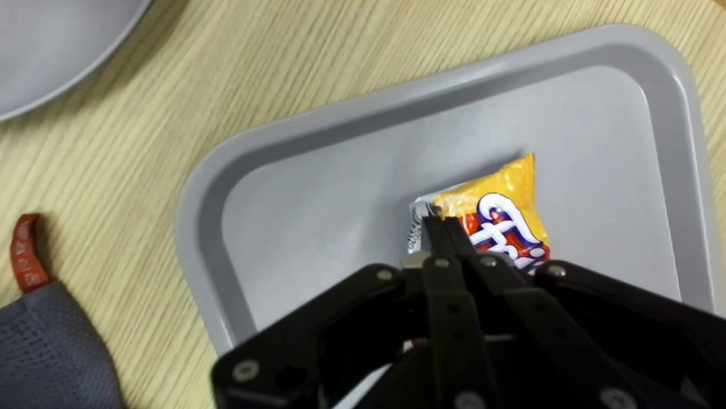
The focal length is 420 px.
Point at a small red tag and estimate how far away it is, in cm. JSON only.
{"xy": [31, 274], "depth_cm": 21.1}
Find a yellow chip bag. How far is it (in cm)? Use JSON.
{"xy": [500, 219], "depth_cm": 22.0}
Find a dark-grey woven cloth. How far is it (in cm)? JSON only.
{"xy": [57, 364], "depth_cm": 21.6}
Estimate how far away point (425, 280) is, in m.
0.118
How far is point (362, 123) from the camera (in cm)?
22.7
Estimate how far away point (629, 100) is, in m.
0.257
